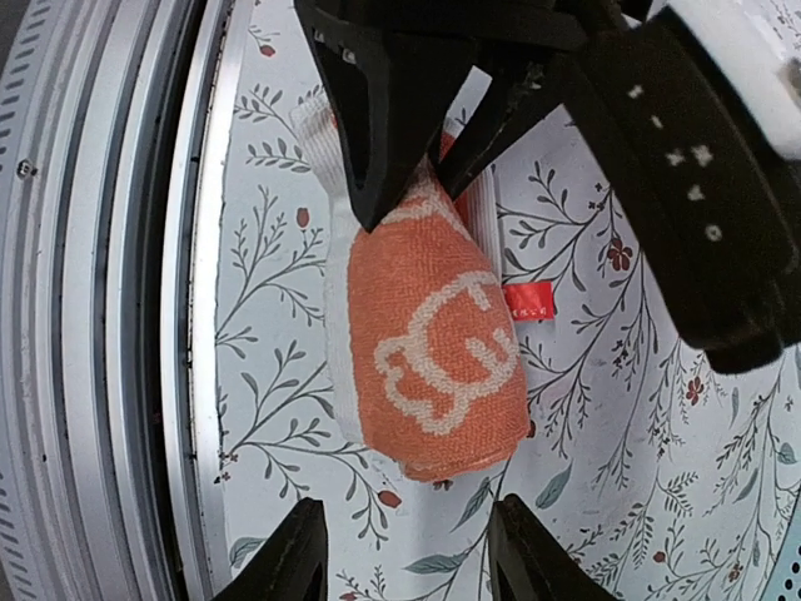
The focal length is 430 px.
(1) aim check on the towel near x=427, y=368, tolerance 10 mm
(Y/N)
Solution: N
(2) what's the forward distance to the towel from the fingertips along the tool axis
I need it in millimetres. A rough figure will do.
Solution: 34
